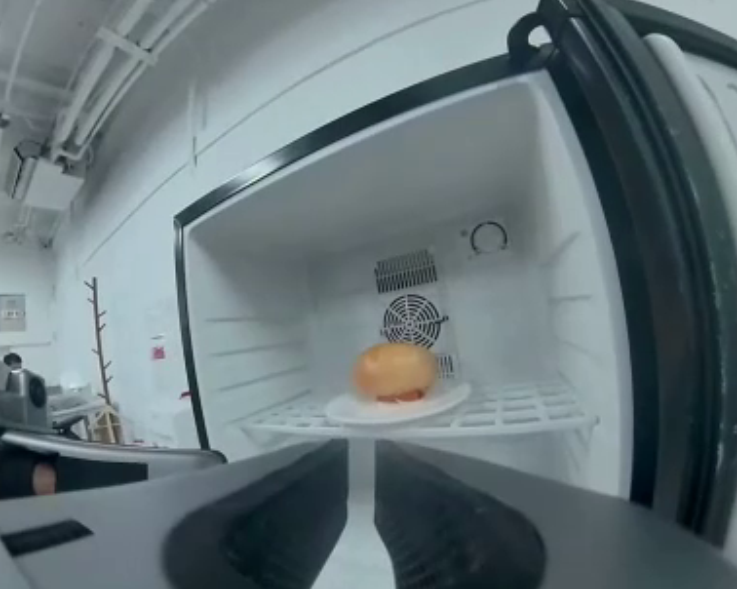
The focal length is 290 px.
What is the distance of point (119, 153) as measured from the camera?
74.51 inches

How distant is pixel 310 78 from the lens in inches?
41.73

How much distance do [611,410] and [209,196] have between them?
38.5 centimetres

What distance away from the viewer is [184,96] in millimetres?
1499

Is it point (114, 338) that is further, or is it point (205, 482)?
point (114, 338)

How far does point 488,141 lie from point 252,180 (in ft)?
0.681

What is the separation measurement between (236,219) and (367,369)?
212 millimetres

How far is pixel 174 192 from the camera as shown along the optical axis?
4.754 ft

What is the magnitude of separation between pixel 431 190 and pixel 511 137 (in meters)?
0.103

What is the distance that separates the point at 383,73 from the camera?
36.06 inches

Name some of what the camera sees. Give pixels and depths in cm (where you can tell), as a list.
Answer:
- burger [394,371]: 28.6 cm
- fridge door [724,281]

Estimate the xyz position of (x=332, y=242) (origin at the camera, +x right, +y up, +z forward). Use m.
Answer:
(-0.052, 0.075, 0.420)

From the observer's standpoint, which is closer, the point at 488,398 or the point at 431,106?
the point at 431,106

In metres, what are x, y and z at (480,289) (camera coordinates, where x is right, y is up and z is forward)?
(0.142, 0.006, 0.361)

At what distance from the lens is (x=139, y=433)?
1.555m

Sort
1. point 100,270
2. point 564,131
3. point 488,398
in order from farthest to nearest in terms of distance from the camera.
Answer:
point 100,270 → point 488,398 → point 564,131

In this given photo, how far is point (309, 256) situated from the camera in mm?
463

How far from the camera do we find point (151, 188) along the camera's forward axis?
5.164 ft
